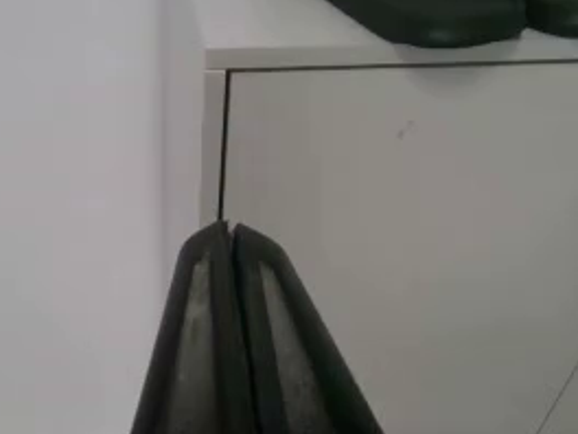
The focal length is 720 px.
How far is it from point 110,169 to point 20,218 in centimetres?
9.8

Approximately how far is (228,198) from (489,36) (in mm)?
126

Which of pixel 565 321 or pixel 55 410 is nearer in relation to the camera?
pixel 565 321

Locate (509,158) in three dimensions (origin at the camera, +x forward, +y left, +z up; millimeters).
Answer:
(358, -100, 26)

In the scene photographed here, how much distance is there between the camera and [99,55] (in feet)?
1.841

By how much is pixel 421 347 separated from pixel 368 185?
5.17 inches

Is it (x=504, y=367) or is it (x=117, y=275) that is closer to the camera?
(x=504, y=367)

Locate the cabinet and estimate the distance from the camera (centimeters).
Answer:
(436, 204), 36.6 centimeters

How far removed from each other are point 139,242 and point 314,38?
409mm

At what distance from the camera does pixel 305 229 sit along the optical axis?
353 millimetres

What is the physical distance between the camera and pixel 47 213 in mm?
631

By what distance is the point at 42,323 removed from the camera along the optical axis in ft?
2.319

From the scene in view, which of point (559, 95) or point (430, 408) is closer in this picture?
point (559, 95)

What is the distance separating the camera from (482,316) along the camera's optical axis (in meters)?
0.427

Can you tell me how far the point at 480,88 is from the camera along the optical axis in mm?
330

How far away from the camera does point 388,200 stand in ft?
1.167

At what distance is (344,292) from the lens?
387 mm

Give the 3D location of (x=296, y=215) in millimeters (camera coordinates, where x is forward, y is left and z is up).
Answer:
(347, -2, 0)
